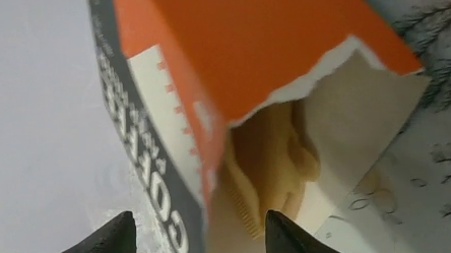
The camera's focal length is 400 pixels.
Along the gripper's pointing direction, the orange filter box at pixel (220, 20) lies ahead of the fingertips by 0.006m.
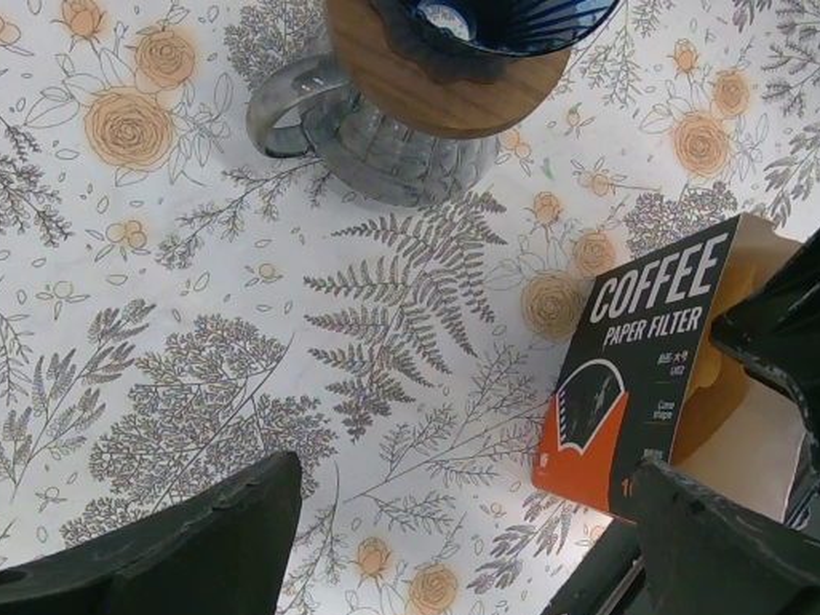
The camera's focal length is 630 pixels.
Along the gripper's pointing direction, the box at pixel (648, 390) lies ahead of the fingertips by 0.089m.
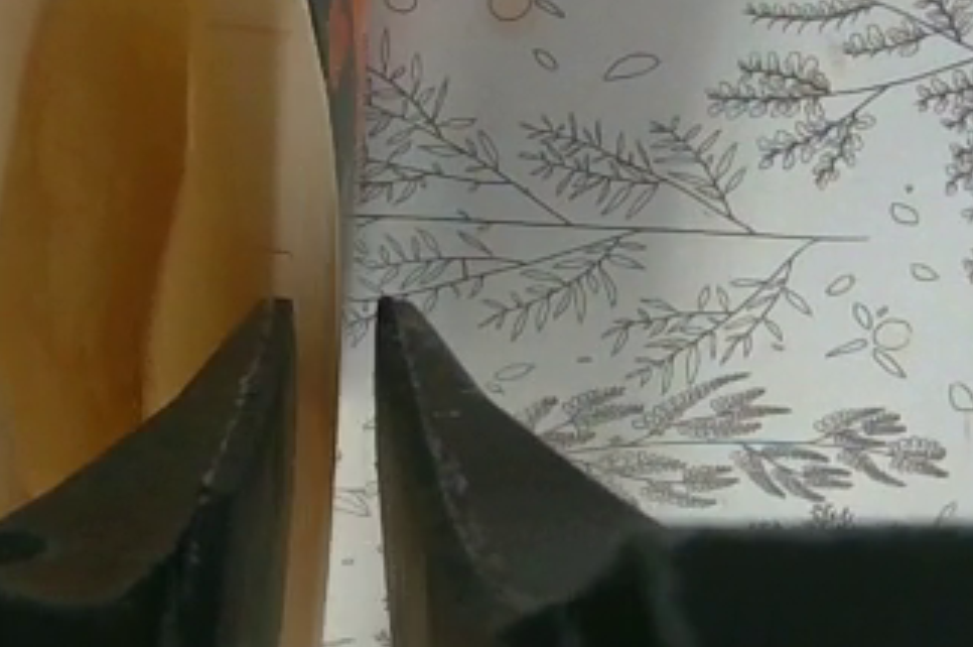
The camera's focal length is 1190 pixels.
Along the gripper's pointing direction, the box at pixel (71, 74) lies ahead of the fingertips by 0.056m.
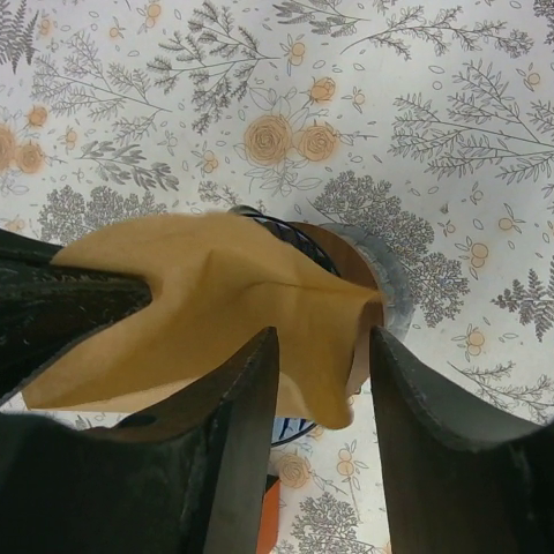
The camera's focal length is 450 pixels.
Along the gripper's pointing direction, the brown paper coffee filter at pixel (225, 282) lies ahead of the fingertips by 0.021m.
